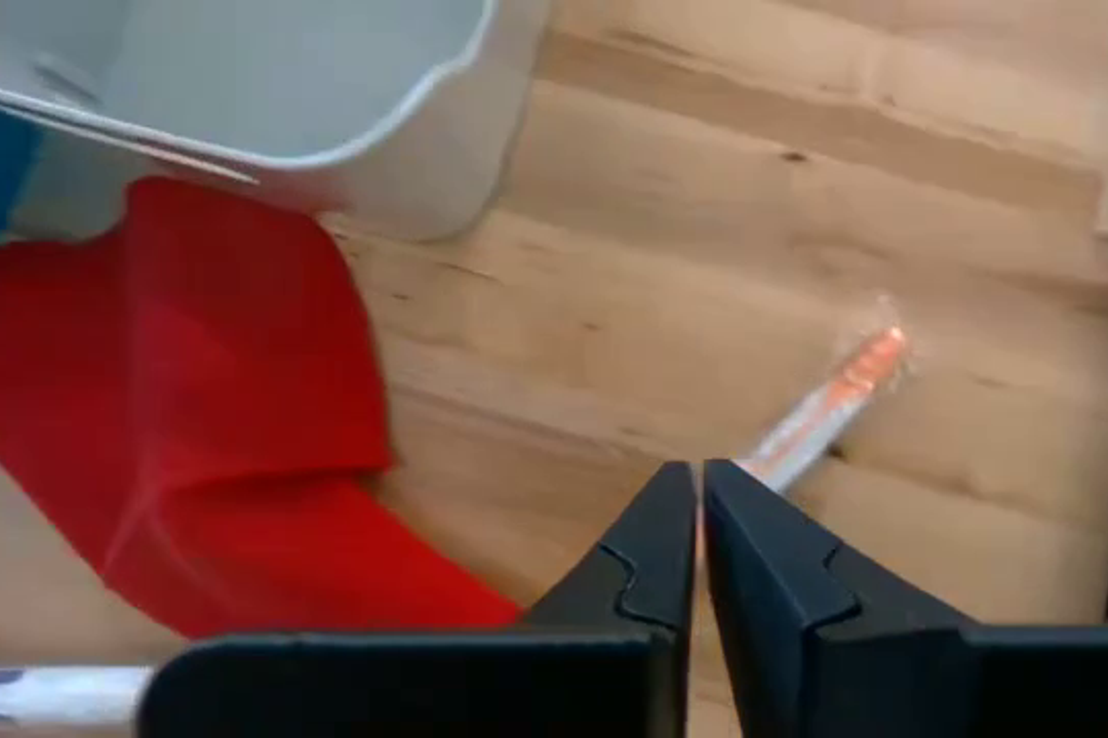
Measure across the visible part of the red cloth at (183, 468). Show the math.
Actual size ~ 9.8 cm
Endpoints: (61, 530), (375, 373)
Size in the image = sqrt((375 - 61)**2 + (530 - 373)**2) = 351 px
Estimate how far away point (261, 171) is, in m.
0.130
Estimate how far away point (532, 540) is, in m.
0.192
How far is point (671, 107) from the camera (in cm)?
20.4
